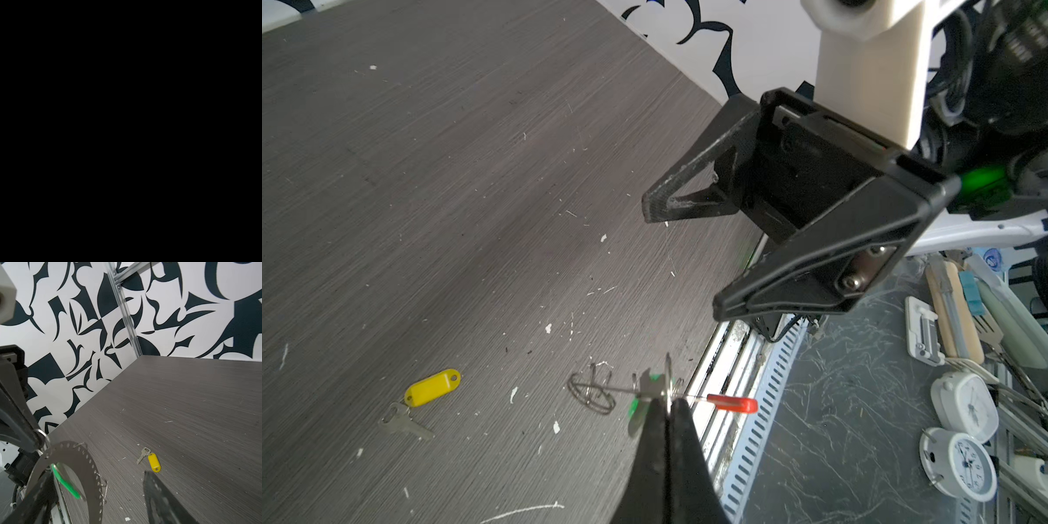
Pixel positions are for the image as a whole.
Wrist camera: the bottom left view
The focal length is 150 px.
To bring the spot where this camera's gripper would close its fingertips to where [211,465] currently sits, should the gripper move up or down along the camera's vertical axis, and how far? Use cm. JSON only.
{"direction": "down", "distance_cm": 9.9}

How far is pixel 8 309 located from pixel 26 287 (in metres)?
0.66

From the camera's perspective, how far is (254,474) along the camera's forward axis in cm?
33.7

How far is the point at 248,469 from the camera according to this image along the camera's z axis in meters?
0.34

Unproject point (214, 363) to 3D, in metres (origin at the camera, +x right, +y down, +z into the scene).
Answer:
(0.309, -0.108, 0.652)

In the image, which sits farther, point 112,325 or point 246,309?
point 112,325

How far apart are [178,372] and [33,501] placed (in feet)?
2.21

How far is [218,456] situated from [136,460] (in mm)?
187

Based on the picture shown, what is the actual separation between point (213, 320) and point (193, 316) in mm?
71

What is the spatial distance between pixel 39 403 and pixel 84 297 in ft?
1.82

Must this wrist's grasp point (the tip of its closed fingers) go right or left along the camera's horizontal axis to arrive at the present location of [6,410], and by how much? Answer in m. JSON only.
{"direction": "left", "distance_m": 0.080}

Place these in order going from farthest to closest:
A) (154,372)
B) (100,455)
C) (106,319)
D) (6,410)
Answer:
(106,319) > (154,372) > (100,455) > (6,410)

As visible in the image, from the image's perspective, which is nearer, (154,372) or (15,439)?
(15,439)

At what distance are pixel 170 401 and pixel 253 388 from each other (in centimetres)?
21.3

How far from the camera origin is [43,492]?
0.219 ft

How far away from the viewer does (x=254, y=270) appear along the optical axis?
0.49 m

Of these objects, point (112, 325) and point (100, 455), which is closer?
point (100, 455)

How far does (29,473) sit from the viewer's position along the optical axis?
0.36 metres

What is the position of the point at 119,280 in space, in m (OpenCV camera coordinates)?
(-0.066, -0.534, 0.755)

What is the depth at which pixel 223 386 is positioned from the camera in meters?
0.54

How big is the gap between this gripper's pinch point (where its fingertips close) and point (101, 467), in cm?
38.5

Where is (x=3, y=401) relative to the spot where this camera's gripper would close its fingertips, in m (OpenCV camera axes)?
(-0.084, -0.045, 0.012)

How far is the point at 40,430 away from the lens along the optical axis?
0.378 ft

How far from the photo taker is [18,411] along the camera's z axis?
0.11 meters

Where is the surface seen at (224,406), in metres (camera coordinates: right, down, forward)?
(0.252, 0.036, 0.479)

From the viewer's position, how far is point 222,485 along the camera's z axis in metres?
0.34

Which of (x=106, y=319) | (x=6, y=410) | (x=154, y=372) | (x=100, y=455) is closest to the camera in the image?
(x=6, y=410)
